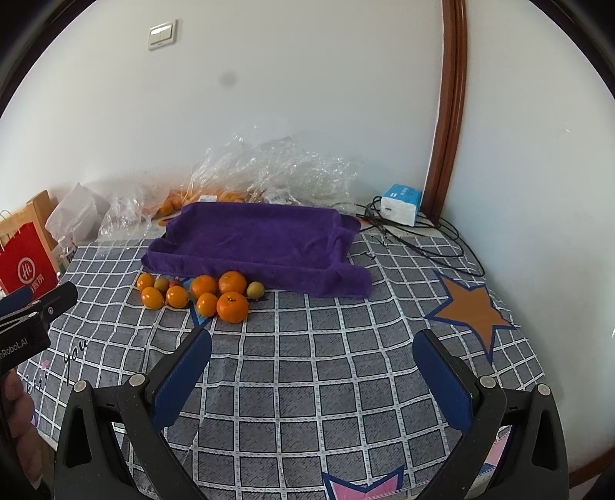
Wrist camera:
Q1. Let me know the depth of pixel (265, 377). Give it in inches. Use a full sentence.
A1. Measured from the camera, pixel (265, 377) is 9.2 in away.

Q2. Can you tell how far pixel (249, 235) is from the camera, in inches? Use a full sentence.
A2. The depth of pixel (249, 235) is 17.6 in.

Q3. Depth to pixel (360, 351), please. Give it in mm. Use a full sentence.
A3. The distance from the camera to pixel (360, 351) is 266 mm.

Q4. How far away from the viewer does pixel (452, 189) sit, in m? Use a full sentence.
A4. Pixel (452, 189) appears at a camera distance of 0.579 m.

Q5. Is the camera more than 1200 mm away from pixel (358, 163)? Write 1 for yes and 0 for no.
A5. 0

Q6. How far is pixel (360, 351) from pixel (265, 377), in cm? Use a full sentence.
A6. The actual distance between pixel (360, 351) and pixel (265, 377) is close to 11.6 cm.

